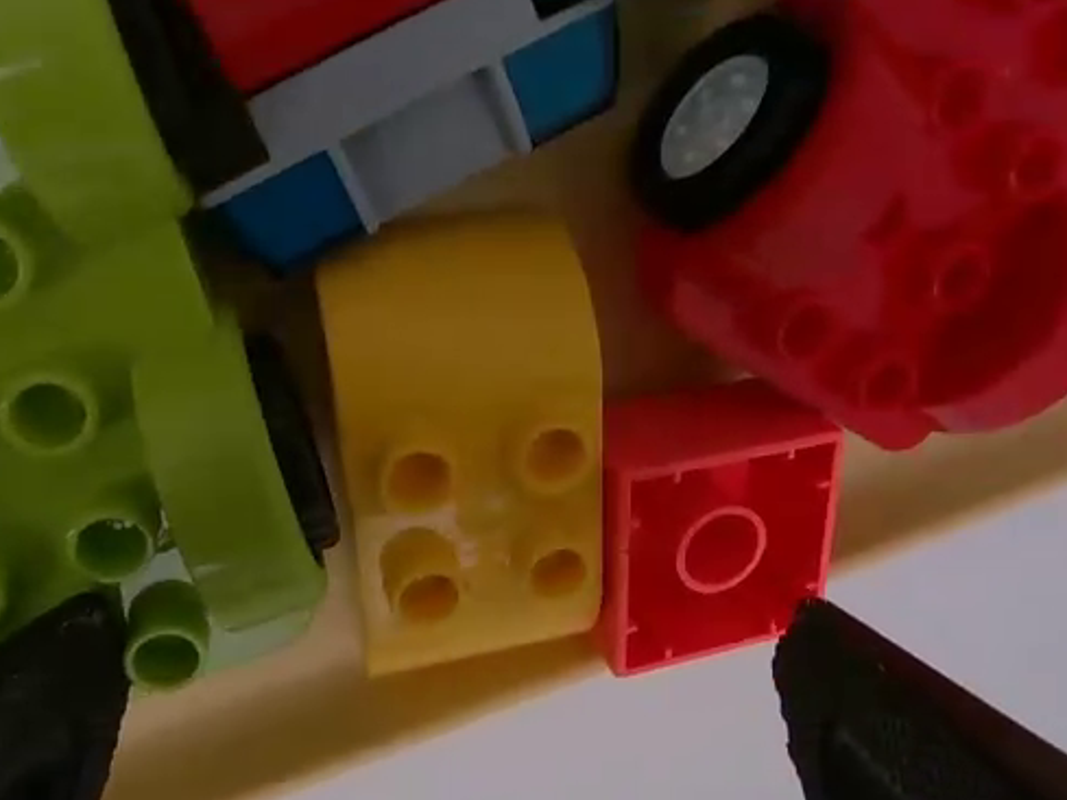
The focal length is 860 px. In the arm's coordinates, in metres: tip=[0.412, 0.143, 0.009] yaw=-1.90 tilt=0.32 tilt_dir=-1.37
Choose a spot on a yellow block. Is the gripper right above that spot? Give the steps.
Yellow block: at (463, 439)
Going straight down, the gripper lands at: (424, 592)
Offset right in the picture ≈ 0.005 m
Offset up in the picture ≈ 0.020 m
Picture right, in the arm's axes = (cos(yaw), sin(yaw)) = (cos(-1.90), sin(-1.90)) = (-0.323, -0.946)
Picture up, in the arm's axes = (-sin(yaw), cos(yaw)) = (0.946, -0.323)
Move = offset right * picture right + offset up * picture up = 0.005 * (-0.323, -0.946) + 0.020 * (0.946, -0.323) = (0.017, -0.011) m
New position = tip + move = (0.412, 0.143) + (0.017, -0.011) = (0.429, 0.132) m
Length of the move = sqrt(0.017^2 + (-0.011)^2) = 0.02025 m
Lined up (within 0.02 m)? 0.02025 >= 0.02, so no
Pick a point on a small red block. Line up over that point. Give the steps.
Small red block: at (721, 532)
Going straight down, the gripper lands at: (424, 592)
Offset right in the picture ≈ 0.042 m
Offset up in the picture ≈ 0.001 m
Picture right, in the arm's axes = (cos(yaw), sin(yaw)) = (cos(-1.90), sin(-1.90)) = (-0.323, -0.946)
Picture up, in the arm's axes = (-sin(yaw), cos(yaw)) = (0.946, -0.323)
Move = offset right * picture right + offset up * picture up = 0.042 * (-0.323, -0.946) + 0.001 * (0.946, -0.323) = (-0.013, -0.040) m
New position = tip + move = (0.412, 0.143) + (-0.013, -0.040) = (0.399, 0.103) m
Length of the move = sqrt((-0.013)^2 + (-0.040)^2) = 0.042 m
Lined up before moving (within 0.02 m)? 0.042 >= 0.02, so no
